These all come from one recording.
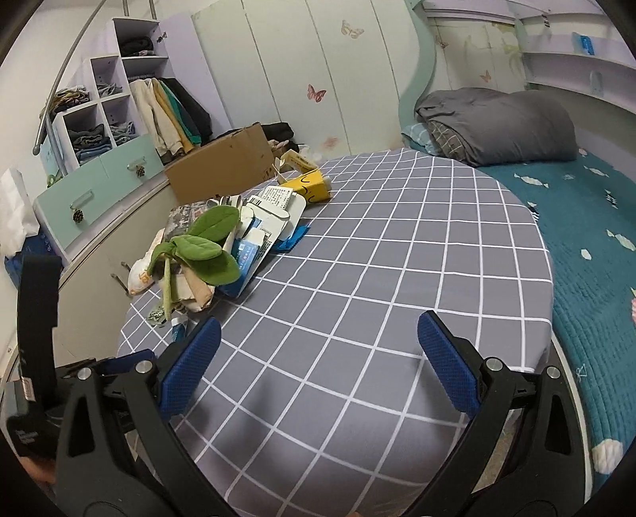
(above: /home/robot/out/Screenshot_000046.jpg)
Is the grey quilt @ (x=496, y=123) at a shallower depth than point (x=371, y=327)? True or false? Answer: false
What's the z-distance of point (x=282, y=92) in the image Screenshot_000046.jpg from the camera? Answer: 1359 millimeters
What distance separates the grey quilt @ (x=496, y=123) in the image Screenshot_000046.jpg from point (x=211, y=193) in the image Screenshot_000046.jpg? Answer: 1338 millimeters
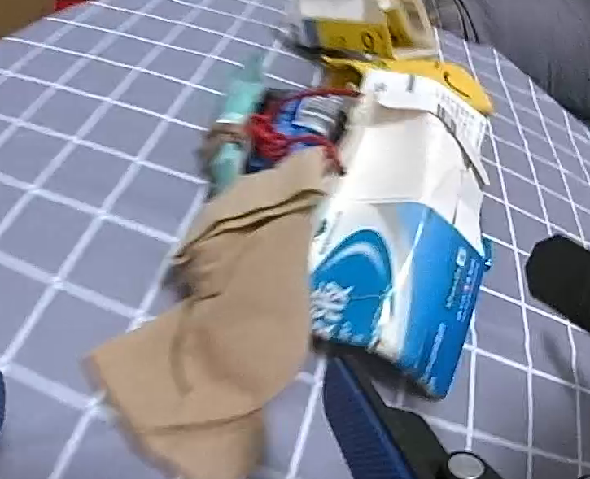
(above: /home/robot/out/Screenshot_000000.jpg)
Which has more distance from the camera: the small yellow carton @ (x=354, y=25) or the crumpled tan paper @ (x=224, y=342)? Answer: the small yellow carton
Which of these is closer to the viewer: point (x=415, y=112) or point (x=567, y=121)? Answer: point (x=415, y=112)
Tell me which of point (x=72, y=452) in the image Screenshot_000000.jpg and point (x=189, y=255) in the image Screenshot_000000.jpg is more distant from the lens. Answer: point (x=189, y=255) in the image Screenshot_000000.jpg
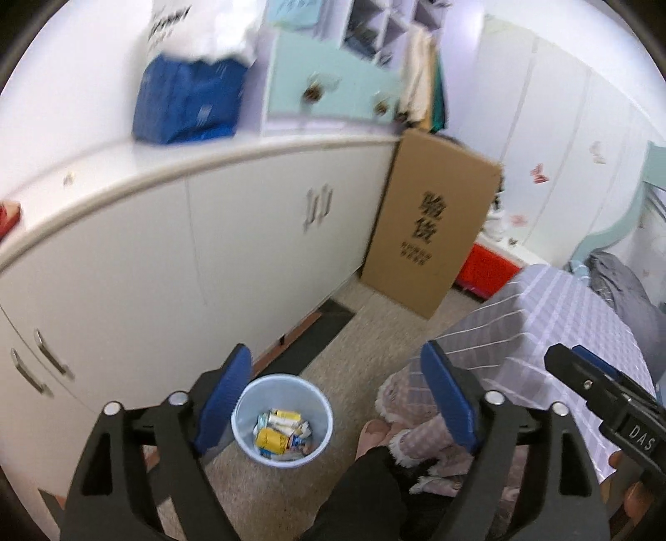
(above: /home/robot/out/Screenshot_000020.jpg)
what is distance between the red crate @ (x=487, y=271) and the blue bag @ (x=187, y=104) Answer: 1540 millimeters
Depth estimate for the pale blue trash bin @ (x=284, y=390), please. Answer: 654 millimeters
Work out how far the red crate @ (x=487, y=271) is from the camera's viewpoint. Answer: 1301 millimeters
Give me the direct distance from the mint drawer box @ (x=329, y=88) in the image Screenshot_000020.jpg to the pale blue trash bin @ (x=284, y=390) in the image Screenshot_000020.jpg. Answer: 874 millimeters
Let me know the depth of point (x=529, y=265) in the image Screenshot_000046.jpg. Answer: 144 millimeters
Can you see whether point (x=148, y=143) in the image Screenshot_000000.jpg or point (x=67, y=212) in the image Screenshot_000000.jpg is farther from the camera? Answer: point (x=148, y=143) in the image Screenshot_000000.jpg
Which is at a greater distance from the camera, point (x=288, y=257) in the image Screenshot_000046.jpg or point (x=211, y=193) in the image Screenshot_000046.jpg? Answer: point (x=211, y=193) in the image Screenshot_000046.jpg
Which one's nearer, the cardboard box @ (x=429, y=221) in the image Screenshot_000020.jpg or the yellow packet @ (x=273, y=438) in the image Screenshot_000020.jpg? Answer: the yellow packet
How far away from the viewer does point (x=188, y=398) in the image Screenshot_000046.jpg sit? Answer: 68 millimeters
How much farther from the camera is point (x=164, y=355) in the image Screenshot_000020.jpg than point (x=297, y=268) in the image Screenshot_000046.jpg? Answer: 208 millimeters
